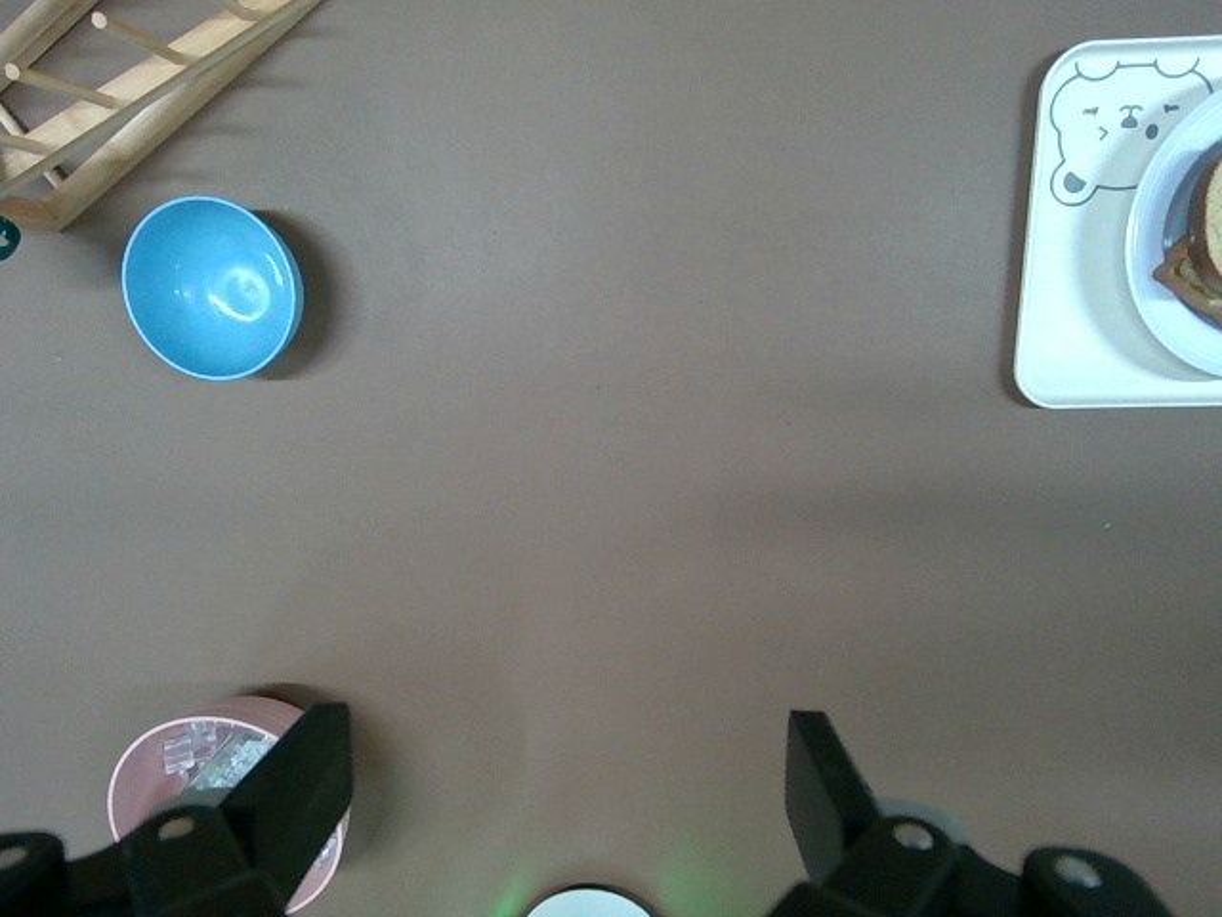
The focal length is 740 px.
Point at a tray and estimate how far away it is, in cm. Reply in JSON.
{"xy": [1114, 96], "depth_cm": 54.4}
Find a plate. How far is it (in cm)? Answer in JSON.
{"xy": [1190, 148], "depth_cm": 54.9}
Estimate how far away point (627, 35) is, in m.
0.550
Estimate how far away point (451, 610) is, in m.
0.655
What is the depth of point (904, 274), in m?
0.578
